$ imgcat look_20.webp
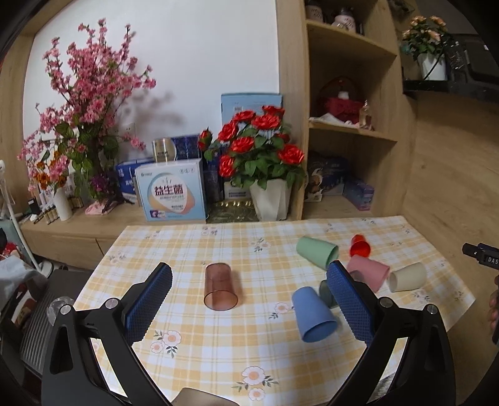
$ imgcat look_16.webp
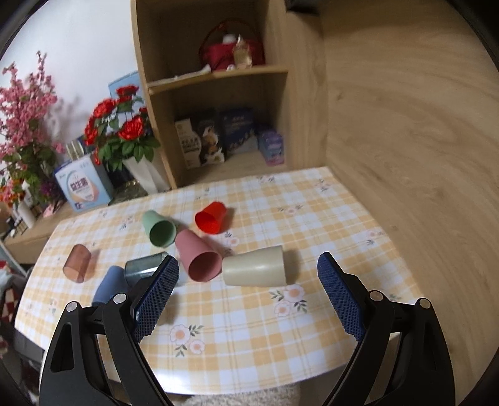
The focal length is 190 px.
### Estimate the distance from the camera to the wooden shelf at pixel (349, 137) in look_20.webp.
0.890 metres, roughly.

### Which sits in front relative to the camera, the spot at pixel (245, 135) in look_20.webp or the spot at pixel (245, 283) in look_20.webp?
It looks like the spot at pixel (245, 283) in look_20.webp is nearer.

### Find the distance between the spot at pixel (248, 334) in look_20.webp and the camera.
Approximately 0.312 metres.

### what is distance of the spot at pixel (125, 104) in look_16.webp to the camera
The camera is 0.433 metres from the spot at pixel (125, 104) in look_16.webp.

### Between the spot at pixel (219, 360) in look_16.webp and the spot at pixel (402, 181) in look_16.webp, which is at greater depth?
The spot at pixel (402, 181) in look_16.webp.

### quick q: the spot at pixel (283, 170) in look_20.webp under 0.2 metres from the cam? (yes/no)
no

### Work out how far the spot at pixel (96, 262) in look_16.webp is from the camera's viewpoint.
About 0.405 metres from the camera.

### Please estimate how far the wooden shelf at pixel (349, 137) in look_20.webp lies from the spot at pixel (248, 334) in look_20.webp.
Approximately 1.010 metres.

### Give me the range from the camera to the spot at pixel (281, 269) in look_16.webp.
About 0.285 metres.

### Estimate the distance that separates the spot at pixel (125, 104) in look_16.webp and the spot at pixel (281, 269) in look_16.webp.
Approximately 0.596 metres.

